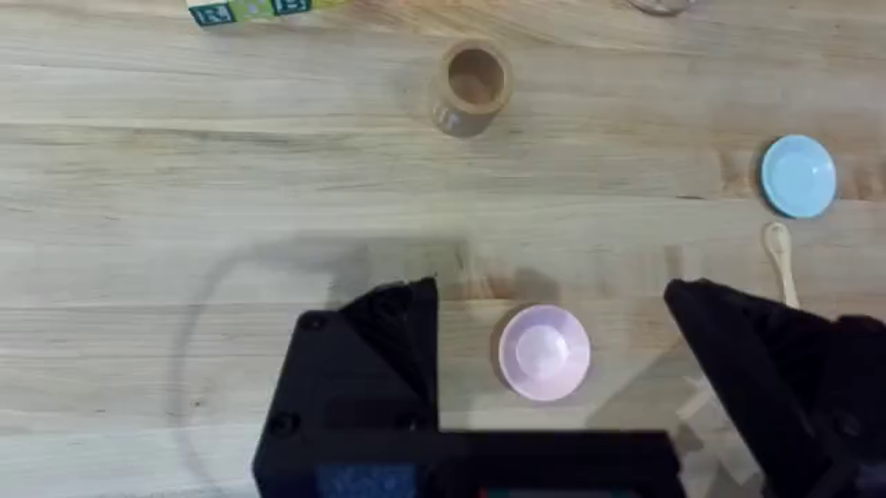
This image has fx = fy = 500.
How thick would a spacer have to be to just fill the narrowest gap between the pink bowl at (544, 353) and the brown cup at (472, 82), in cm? approximately 14.9 cm
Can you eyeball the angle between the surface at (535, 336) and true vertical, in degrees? approximately 87 deg
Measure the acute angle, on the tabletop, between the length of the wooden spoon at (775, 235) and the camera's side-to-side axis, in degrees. approximately 77 deg
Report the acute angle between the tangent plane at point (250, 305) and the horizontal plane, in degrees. approximately 0 deg
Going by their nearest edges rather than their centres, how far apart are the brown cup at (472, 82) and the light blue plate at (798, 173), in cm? approximately 26.3 cm
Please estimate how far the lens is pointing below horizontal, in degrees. approximately 79 deg
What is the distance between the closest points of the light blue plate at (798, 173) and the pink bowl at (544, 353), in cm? approximately 22.1 cm
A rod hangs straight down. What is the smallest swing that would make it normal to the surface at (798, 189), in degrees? approximately 5 deg
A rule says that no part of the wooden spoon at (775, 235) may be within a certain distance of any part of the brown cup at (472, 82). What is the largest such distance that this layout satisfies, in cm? approximately 28.1 cm
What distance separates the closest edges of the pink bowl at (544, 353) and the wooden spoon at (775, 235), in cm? approximately 20.0 cm
